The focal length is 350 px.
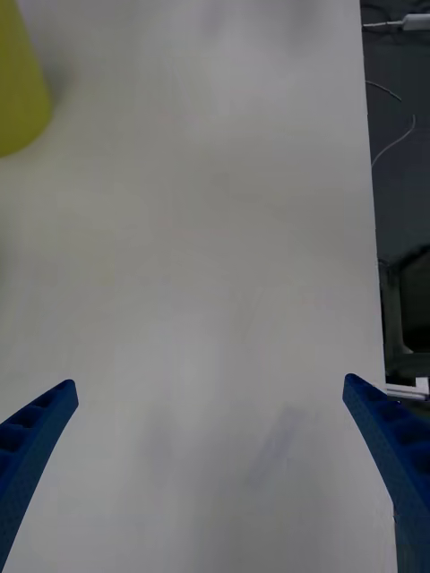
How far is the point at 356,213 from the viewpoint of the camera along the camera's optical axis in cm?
42.7

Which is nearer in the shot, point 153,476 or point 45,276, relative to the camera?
point 153,476

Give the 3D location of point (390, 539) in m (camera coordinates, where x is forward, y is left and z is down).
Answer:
(0.305, -0.154, 0.220)

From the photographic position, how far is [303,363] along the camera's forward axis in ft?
1.170

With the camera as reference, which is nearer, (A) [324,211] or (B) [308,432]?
(B) [308,432]

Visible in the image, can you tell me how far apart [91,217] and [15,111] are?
15.4 cm

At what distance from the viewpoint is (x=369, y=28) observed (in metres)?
1.843

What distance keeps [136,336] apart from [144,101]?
1.071ft

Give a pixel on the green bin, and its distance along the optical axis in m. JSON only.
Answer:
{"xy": [18, 89], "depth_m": 0.400}

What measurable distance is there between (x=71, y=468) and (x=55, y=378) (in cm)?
8.4

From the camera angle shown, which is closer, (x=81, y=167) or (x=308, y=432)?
(x=308, y=432)

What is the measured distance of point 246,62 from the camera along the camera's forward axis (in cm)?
51.3

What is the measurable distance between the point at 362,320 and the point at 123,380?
25.6 centimetres

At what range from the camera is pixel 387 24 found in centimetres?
180.4

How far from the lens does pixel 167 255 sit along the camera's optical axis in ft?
1.296

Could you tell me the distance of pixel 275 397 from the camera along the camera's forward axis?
13.52 inches

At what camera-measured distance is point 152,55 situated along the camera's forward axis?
0.510 metres

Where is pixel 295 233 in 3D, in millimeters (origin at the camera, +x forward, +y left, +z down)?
(412, -95, -65)
